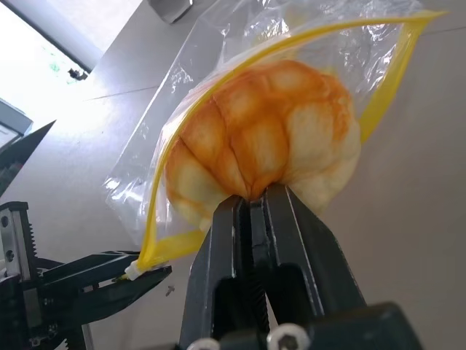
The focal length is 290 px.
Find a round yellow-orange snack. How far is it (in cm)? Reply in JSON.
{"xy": [279, 123], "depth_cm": 8.5}
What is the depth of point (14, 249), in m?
0.169
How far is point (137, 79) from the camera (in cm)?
51.5
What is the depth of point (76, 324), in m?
0.167
